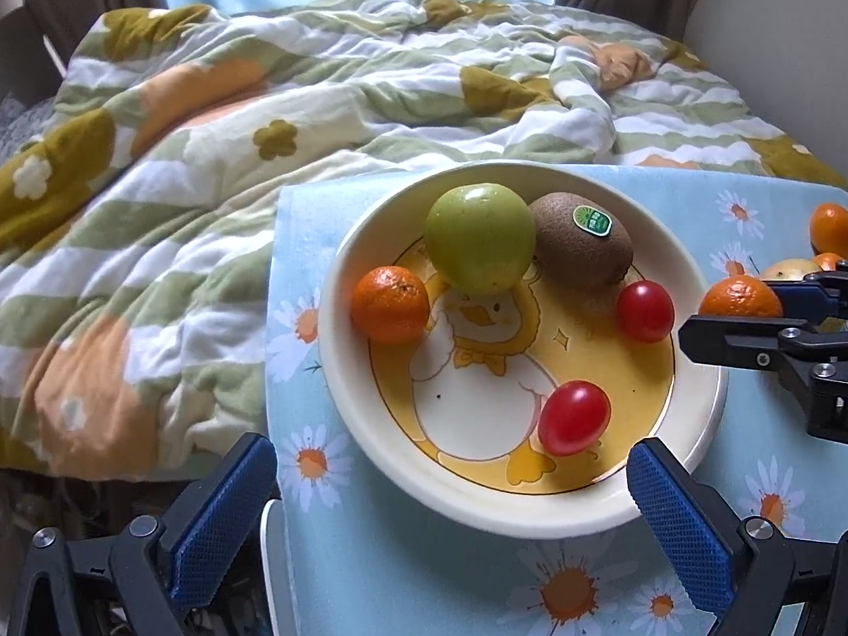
Q1. Which side of the frame, left or right, would you cut away to lose the kiwi while keeping the small mandarin at (389, 304)?
A1. right

Q2. If a finger tracing straight across the picture must touch the kiwi before the small mandarin at (389, 304), does it start from the right or left?
A2. right

